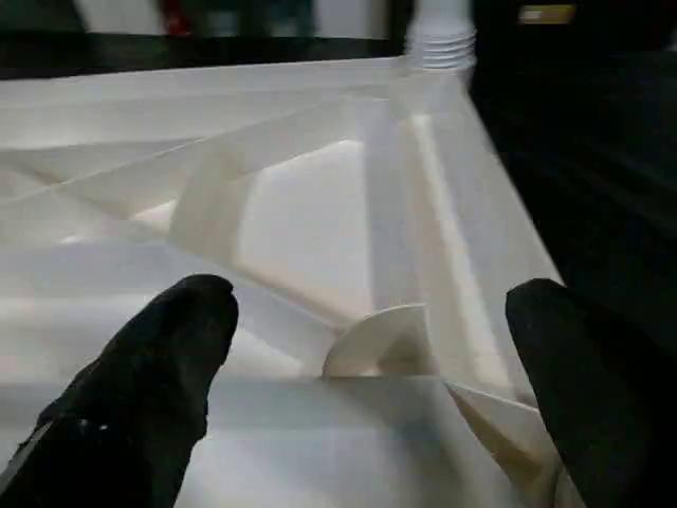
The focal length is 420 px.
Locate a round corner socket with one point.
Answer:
(387,338)

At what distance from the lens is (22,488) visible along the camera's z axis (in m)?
0.05
